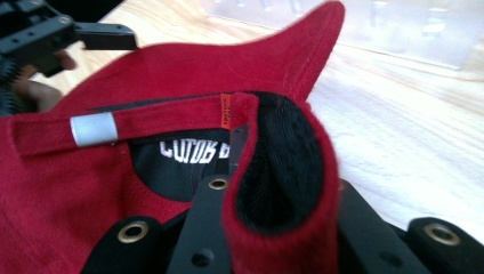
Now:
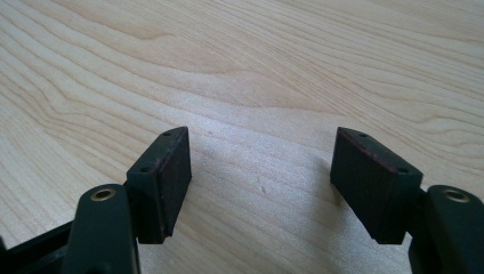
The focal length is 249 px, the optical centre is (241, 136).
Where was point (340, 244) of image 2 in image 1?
out of view
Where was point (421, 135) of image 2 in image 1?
out of view
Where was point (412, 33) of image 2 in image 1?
out of view
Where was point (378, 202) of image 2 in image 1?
on the gripper
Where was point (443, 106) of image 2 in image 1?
out of view
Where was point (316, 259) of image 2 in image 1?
out of view
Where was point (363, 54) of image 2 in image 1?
out of view
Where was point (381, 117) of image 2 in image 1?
out of view
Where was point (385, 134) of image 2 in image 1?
out of view
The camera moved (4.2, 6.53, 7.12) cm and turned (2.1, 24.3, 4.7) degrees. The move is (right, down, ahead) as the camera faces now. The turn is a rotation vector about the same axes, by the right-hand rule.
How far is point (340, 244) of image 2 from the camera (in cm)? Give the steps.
Same point in image 1: out of view, so can't triangulate
Depth by eye ≈ 9.5 cm
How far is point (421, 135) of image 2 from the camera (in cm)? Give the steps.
Same point in image 1: out of view, so can't triangulate
Depth by eye ≈ 11.9 cm
